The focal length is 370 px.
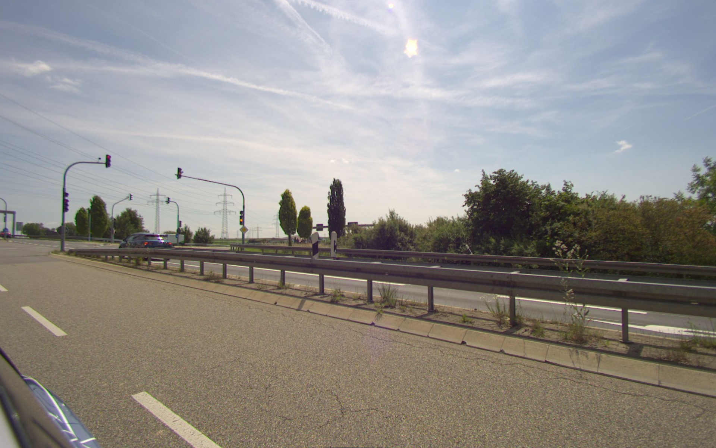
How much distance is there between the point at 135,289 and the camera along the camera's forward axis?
372 inches

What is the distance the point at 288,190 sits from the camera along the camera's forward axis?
3625 centimetres

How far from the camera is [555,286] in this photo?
4.72 m

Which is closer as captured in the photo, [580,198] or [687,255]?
[687,255]

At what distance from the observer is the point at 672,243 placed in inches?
586

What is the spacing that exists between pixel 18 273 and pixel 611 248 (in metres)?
23.0

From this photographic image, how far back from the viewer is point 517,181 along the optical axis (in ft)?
68.2

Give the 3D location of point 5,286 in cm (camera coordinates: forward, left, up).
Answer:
(1009, 940, -168)

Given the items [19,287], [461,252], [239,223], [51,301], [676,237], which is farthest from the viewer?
[239,223]

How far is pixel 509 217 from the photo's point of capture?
69.2 ft

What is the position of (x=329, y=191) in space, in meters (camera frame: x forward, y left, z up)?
(59.52, 3.59, 4.85)

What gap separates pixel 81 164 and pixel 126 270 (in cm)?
1621

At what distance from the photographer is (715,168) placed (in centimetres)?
2602

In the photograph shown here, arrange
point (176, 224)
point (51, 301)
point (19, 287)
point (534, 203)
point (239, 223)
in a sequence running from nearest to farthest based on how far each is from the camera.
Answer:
point (51, 301)
point (19, 287)
point (534, 203)
point (239, 223)
point (176, 224)

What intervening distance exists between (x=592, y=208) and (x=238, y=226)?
27.2 m

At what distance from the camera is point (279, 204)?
35643 mm

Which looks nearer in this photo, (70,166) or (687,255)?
(687,255)

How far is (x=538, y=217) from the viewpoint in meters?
19.5

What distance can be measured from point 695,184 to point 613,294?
29023 mm

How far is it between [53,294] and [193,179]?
23.8 meters

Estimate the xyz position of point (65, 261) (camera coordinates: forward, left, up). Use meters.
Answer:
(18.25, 14.08, -1.83)

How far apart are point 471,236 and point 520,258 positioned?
4.39m

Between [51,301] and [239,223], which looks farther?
[239,223]
